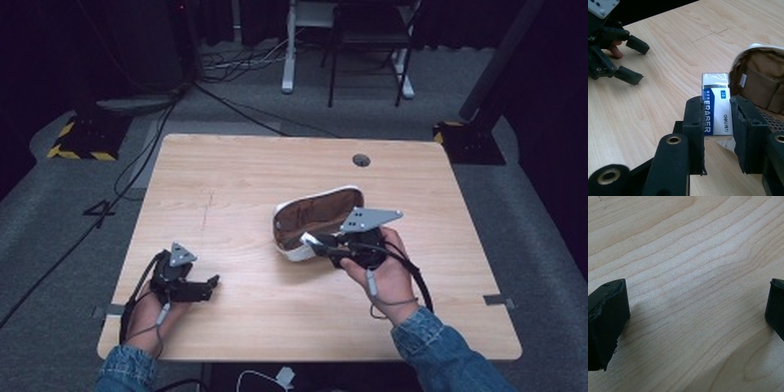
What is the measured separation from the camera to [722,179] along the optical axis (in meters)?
0.21

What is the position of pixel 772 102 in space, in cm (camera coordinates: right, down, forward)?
(11.7, 0.6, 22.9)

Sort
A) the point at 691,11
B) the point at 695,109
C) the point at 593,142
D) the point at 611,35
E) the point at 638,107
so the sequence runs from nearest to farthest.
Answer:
1. the point at 695,109
2. the point at 593,142
3. the point at 638,107
4. the point at 611,35
5. the point at 691,11

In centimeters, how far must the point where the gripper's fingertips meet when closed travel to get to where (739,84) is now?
15.4

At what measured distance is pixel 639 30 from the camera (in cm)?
42.2

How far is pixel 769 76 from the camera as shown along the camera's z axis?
0.696 feet

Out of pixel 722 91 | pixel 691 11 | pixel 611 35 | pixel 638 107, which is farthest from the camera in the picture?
pixel 691 11

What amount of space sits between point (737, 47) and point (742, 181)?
25.6 cm

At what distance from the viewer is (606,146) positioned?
0.25 meters

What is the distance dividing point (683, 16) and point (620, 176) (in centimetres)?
45.0

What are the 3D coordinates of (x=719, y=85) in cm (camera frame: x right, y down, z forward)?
(2.4, -0.9, 12.1)

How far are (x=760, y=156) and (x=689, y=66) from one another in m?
0.27

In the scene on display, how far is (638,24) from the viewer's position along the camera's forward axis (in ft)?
1.45

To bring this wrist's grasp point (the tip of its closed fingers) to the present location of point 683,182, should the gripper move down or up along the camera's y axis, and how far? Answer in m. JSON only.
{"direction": "down", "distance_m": 0.017}

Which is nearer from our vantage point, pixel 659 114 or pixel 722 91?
pixel 722 91

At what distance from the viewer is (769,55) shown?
0.20m

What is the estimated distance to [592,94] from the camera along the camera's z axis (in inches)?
12.30

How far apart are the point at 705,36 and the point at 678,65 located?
0.10 meters

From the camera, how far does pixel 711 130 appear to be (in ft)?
0.32

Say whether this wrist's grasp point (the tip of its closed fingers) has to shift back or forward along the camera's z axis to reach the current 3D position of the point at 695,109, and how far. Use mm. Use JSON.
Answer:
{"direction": "back", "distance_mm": 22}

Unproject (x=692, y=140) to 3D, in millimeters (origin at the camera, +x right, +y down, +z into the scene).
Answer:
(3, 18, 75)

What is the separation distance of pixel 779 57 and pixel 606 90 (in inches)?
10.73

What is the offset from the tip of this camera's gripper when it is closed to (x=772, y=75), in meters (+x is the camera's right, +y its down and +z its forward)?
(0.087, -0.034, 0.096)

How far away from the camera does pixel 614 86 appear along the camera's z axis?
31.8 centimetres

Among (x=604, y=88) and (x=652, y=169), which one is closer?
(x=652, y=169)

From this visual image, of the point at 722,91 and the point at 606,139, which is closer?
the point at 722,91
